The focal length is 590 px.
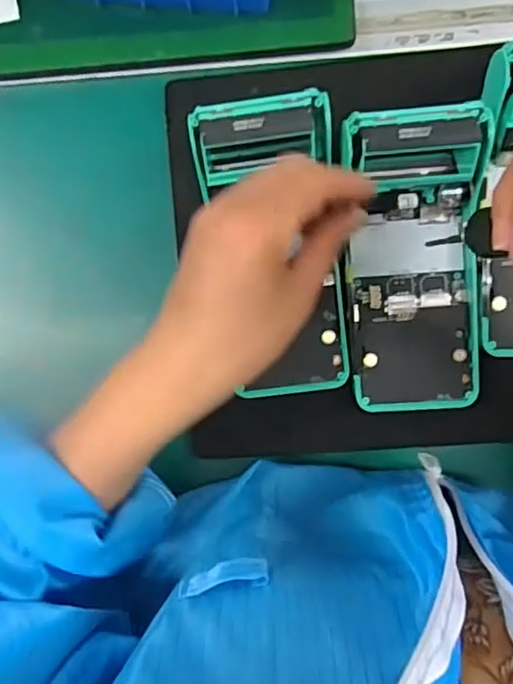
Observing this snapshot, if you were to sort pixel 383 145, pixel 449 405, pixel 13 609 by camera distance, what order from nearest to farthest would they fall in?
pixel 13 609
pixel 383 145
pixel 449 405

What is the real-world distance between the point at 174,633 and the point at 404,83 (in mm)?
333

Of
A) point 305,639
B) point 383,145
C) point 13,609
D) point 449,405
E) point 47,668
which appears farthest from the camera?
point 449,405

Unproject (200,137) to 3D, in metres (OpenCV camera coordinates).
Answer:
(-0.031, -0.111, 0.319)

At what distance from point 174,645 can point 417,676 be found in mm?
89

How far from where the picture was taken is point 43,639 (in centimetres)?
26.9

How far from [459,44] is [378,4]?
58 millimetres

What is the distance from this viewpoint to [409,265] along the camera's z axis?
0.373 meters

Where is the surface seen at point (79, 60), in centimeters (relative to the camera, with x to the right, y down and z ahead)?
(-11.8, -18.7, 38.5)

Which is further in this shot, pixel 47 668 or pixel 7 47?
pixel 7 47

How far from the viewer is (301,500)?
32.7cm

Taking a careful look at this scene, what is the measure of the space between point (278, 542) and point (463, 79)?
0.951ft

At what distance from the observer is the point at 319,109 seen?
1.054 ft

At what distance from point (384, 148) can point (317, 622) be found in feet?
0.755

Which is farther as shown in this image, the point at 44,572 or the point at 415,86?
the point at 415,86

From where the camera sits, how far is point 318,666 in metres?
0.214

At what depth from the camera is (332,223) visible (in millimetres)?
294

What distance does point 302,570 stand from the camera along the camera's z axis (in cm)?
25.6

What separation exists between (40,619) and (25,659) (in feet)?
0.072

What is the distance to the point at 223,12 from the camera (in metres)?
0.373

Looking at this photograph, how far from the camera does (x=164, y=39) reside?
14.94 inches

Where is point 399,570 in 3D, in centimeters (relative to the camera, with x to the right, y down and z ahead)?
(6.0, 9.6, 25.6)

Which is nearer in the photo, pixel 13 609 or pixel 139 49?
pixel 13 609
